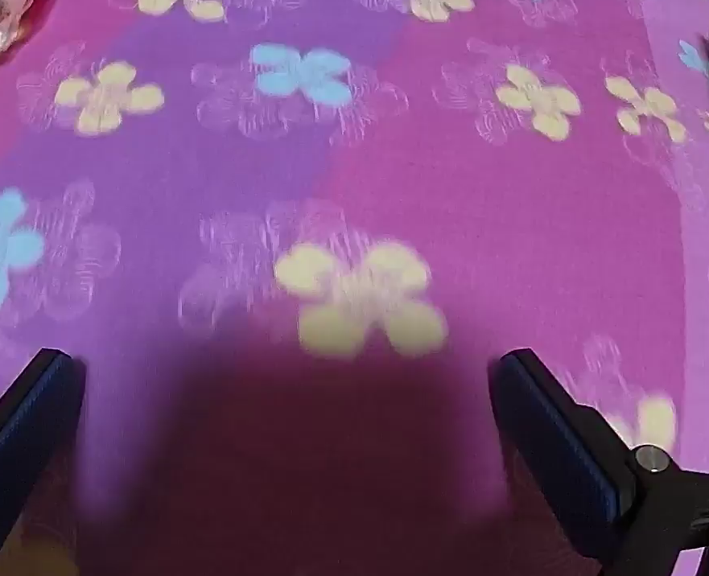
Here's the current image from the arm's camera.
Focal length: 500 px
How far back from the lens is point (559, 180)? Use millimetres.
156 mm
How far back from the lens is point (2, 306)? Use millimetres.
112 mm
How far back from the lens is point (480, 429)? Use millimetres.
116 mm
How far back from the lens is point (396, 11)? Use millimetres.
188 mm
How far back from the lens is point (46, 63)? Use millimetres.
156 mm
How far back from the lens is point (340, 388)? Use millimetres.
117 mm
